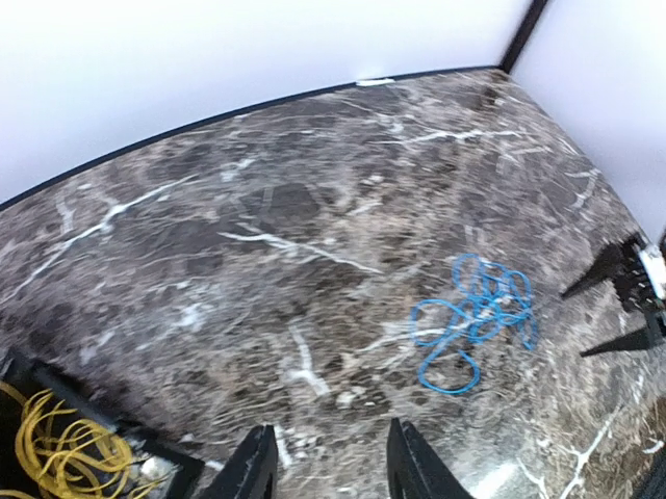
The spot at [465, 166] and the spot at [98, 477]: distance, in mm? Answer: About 547 mm apart.
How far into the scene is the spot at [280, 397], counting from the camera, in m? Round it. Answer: It's about 0.29 m away.
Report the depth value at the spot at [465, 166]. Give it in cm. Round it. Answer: Depth: 46 cm.
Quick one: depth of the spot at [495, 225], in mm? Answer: About 414 mm from the camera.
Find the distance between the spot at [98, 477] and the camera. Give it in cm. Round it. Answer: 22 cm from the camera.
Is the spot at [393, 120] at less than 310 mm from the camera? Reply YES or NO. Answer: NO.
